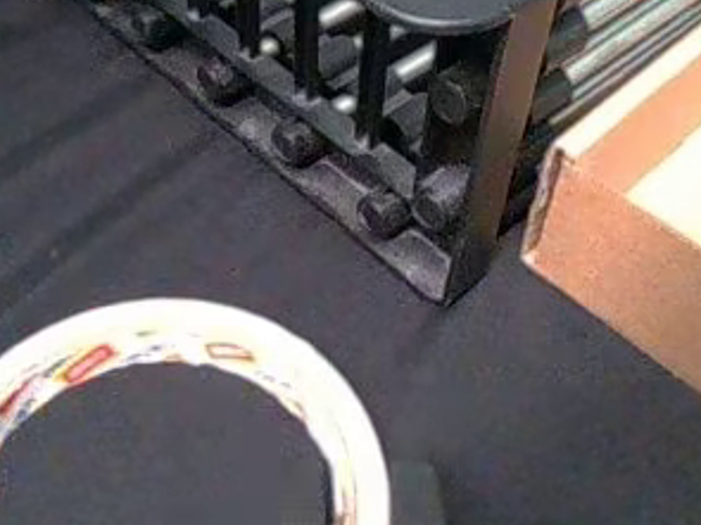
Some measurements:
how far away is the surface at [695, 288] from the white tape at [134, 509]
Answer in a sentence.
It's about 0.122 m.
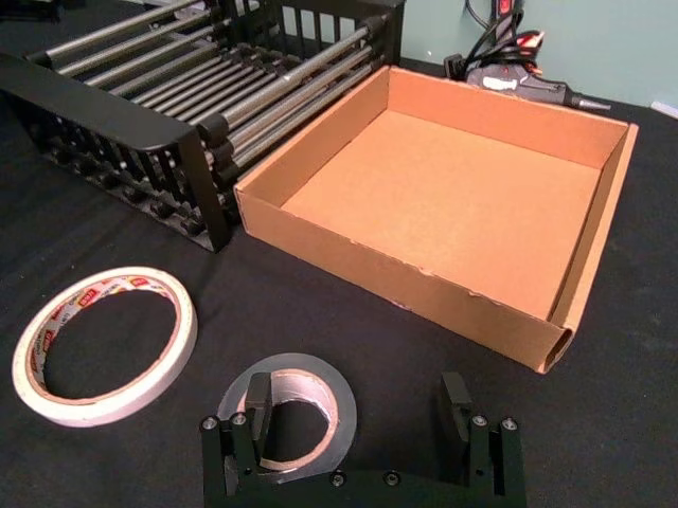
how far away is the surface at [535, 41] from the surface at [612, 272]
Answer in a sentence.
It's about 0.230 m.
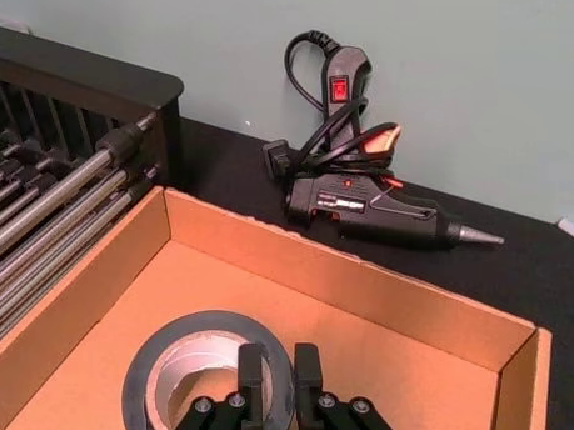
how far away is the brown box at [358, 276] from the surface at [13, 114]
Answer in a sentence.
It's about 0.247 m.
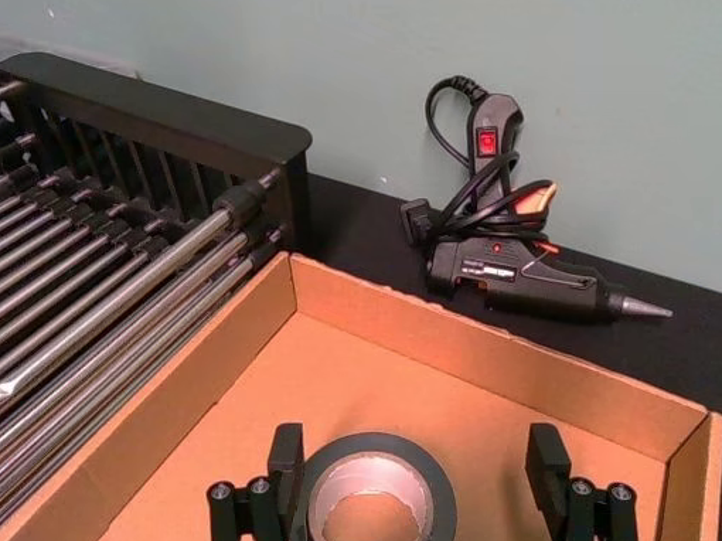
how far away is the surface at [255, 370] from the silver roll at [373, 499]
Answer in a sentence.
It's about 0.087 m.
